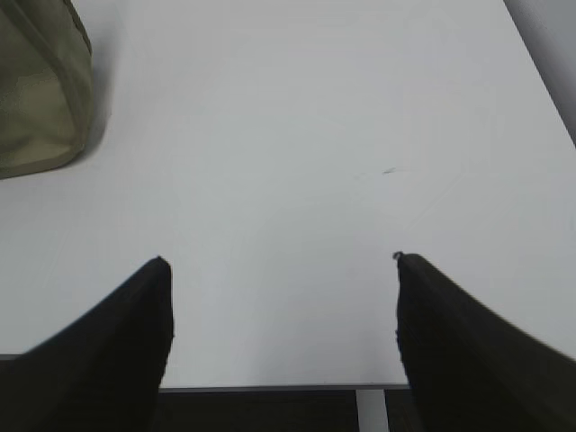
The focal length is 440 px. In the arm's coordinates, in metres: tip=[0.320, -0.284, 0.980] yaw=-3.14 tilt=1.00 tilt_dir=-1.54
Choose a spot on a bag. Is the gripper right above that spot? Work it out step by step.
Bag: pixel (45, 42)
Where the gripper would land: (294, 407)
Gap right in the image ≈ -0.187 m
Gap up in the image ≈ 0.250 m
Image right, in the arm's axes = (cos(yaw), sin(yaw)) = (cos(-3.14), sin(-3.14)) = (-1.000, -0.002)
Image up, in the arm's axes = (-sin(yaw), cos(yaw)) = (0.002, -1.000)
Move = gap right × image right + gap up × image up = -0.187 × (-1.000, -0.002) + 0.250 × (0.002, -1.000) = (0.188, -0.250) m
New position = tip + move = (0.320, -0.284) + (0.188, -0.250) = (0.508, -0.534) m
Length of the move = √(0.188² + (-0.250)²) = 0.313 m
Lined up (within 0.02 m)? 0.313 ≥ 0.02, so no
